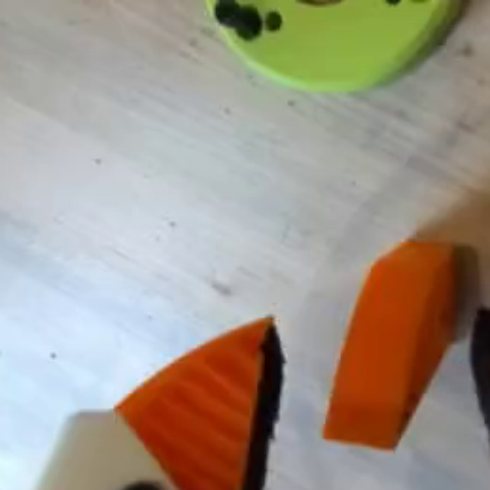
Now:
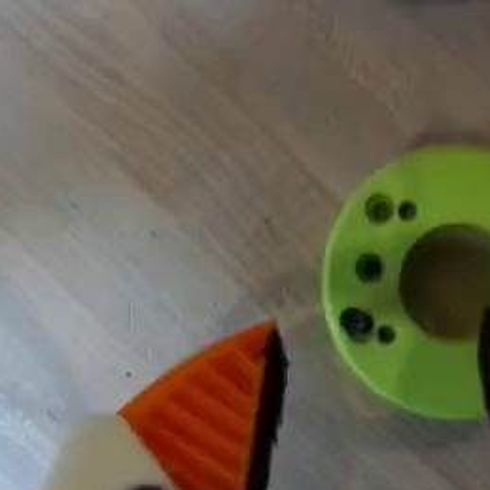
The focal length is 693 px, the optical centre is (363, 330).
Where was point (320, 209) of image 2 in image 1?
out of view
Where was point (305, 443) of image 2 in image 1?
[260, 171]
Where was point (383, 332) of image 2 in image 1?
[272, 21]
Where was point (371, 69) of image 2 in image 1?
out of view
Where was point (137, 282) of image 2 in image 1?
[74, 74]
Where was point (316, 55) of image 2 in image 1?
out of view
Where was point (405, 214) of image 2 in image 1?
out of view
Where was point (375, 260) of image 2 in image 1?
out of view
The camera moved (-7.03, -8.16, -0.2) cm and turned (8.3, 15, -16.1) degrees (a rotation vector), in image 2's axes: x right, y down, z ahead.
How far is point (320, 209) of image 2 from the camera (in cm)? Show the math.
Match in image 1: out of view, so can't triangulate
Depth by eye ≈ 24.4 cm
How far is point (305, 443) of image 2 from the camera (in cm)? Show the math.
Match in image 1: (260, 171)
Lens distortion: small
With the camera's turn undone = (260, 171) rotated by (-8.3, -15, 16.1) degrees = (108, 217)
Shift in y = 217 − 443 = -226 px
Pixels from centre = 217 − 330 = -113 px
Depth = (focal length × move down − pixels from centre × move ahead) ÷ shift = (693 × (-8.16) − (-113) × (-0.2)) ÷ (-226) = (-5654.88 − 22.6) ÷ (-226) = -5677.48 ÷ (-226) = 25.1 cm
